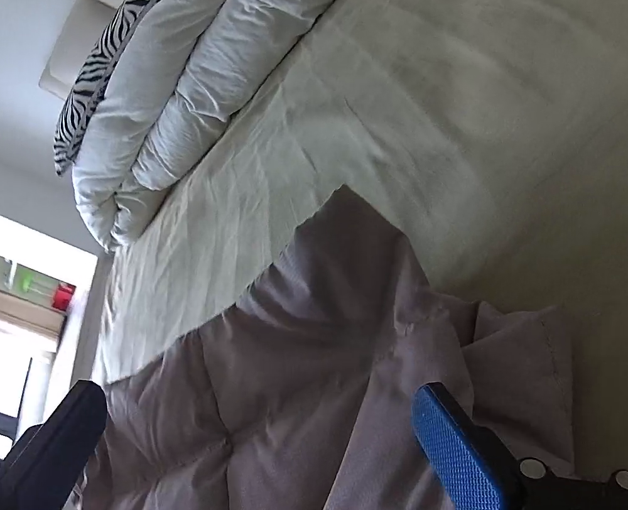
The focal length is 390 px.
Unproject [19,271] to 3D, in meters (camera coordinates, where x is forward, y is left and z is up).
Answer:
(1.802, 1.732, -0.073)

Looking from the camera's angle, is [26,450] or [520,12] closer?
[26,450]

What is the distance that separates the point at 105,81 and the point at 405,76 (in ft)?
2.014

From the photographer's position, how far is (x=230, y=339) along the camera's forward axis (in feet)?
0.610

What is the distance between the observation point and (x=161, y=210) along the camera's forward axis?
0.838m

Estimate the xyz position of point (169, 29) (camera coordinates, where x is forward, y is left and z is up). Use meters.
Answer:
(0.545, 0.231, 0.390)

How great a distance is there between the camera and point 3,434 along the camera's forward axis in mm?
1509

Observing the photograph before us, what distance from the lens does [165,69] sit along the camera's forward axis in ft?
1.962

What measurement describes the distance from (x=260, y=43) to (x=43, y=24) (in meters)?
1.407

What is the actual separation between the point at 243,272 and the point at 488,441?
36.7 cm

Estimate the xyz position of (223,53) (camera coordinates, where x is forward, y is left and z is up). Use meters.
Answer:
(0.575, 0.141, 0.341)

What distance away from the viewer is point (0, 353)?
1756 millimetres

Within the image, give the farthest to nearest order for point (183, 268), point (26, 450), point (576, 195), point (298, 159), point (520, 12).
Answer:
point (183, 268)
point (298, 159)
point (520, 12)
point (576, 195)
point (26, 450)

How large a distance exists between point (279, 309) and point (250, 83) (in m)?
0.553

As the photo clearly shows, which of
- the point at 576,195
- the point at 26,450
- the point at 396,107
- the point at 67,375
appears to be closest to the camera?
the point at 26,450

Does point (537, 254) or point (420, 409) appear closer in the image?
point (420, 409)

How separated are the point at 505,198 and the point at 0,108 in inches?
85.39

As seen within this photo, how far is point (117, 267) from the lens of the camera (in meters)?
0.961

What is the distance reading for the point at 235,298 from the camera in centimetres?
41.3

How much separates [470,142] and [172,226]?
1.915ft

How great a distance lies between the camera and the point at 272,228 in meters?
0.410

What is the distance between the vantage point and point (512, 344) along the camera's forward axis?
140mm

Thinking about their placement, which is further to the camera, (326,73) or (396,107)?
(326,73)
